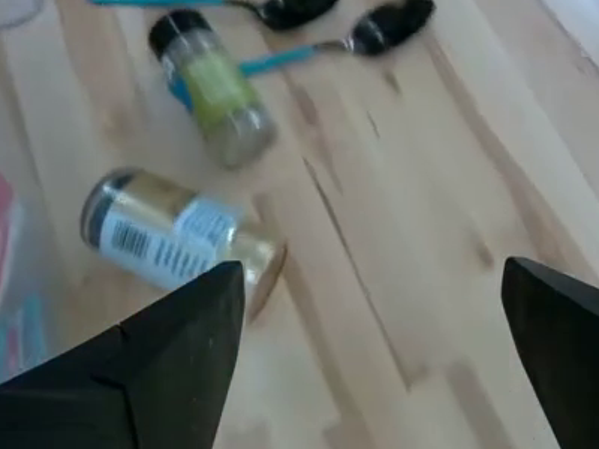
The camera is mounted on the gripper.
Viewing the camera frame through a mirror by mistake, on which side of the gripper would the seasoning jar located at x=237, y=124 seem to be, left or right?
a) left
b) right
b
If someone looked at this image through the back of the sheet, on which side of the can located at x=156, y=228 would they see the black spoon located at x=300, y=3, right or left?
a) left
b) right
a
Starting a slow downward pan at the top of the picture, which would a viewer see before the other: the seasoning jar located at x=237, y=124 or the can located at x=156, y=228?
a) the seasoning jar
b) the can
a
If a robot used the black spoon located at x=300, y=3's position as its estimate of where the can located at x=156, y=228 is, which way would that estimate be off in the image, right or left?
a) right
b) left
a
